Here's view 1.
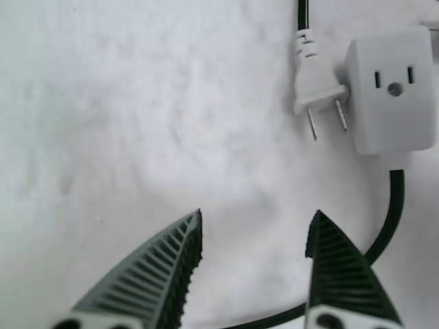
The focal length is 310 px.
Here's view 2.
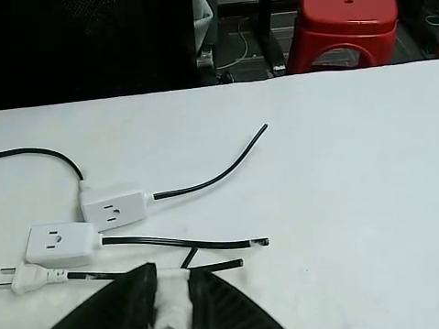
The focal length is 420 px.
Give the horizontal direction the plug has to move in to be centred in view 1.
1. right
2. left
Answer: 2
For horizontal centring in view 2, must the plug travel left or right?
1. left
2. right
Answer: 2
